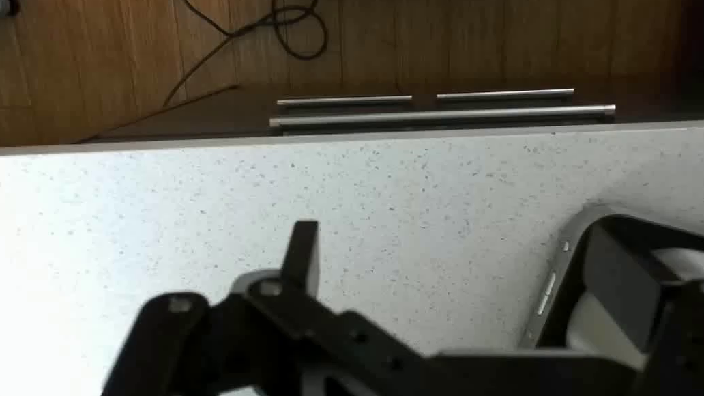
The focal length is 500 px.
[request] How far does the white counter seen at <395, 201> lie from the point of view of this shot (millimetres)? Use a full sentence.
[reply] Along the camera's viewing axis, the white counter seen at <395, 201> is 425 mm out.
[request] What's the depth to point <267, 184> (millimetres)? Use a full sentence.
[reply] Measured from the camera, point <267, 184> is 421 mm away.
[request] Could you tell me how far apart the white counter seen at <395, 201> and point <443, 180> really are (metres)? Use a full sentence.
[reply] The segment joining the white counter seen at <395, 201> and point <443, 180> has a length of 0.044 m.
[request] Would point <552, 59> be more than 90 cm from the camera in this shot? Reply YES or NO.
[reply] YES
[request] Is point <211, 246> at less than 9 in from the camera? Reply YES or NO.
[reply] NO
